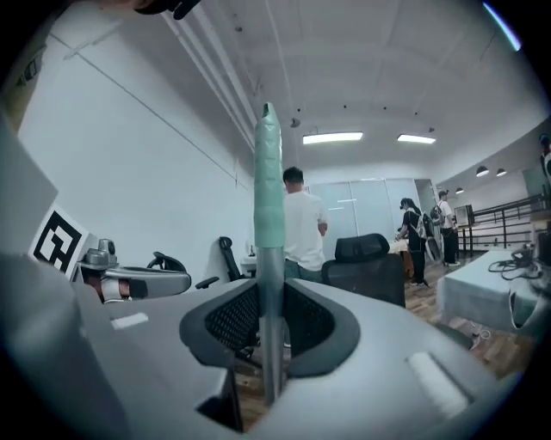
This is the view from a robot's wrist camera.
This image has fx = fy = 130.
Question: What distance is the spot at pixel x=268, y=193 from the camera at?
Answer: 0.3 ft

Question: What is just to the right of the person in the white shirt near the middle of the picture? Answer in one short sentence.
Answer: It is a black office chair.

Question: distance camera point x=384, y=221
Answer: 9.6 ft

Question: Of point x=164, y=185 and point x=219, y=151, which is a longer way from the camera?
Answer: Point x=219, y=151

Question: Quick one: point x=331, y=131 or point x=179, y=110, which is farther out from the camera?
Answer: Point x=331, y=131

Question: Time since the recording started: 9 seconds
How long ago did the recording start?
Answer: 9 seconds ago

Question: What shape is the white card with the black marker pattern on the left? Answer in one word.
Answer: Square

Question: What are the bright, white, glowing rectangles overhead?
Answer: Ceiling lights

